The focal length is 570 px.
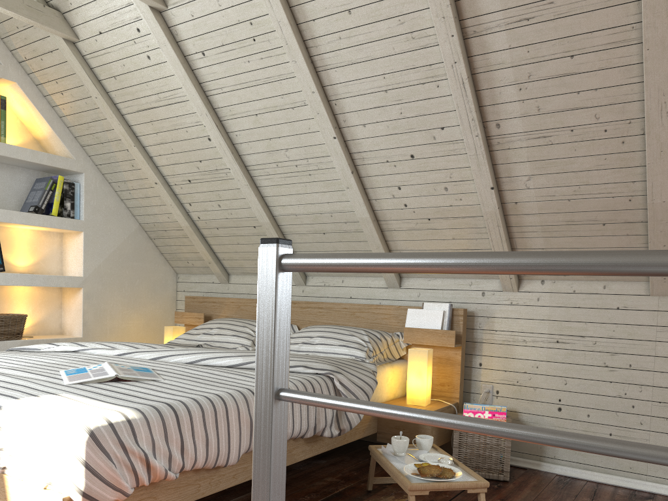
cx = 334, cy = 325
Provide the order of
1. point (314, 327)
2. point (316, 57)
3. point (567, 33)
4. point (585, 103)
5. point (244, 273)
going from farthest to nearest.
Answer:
point (244, 273)
point (314, 327)
point (316, 57)
point (585, 103)
point (567, 33)

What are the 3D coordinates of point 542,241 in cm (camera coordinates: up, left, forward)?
(35, -87, 240)

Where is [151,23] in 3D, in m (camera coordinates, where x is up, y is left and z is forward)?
(1.23, 0.75, 2.34)

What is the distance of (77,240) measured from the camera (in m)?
3.32

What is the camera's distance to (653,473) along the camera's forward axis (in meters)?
2.34

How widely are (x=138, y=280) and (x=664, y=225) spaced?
9.45 ft

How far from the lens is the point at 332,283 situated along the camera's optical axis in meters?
3.18

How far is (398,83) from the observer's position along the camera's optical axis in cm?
213

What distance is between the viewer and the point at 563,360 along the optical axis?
2.52m

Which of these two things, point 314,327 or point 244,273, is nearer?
point 314,327

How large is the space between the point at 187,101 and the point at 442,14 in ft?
4.27

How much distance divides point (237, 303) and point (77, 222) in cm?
101

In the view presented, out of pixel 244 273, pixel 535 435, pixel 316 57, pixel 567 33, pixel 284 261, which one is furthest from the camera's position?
pixel 244 273

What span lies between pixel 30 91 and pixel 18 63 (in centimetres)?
14

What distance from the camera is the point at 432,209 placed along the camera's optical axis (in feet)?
8.26

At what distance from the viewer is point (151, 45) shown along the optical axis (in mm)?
2486

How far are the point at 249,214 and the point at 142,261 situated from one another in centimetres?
96

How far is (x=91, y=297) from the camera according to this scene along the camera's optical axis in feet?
11.0

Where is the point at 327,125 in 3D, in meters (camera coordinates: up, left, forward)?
(0.82, 0.03, 2.36)

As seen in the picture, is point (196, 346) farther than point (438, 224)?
Yes

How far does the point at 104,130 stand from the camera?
3.05 m

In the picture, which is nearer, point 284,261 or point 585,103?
point 284,261

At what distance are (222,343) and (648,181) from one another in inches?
81.6
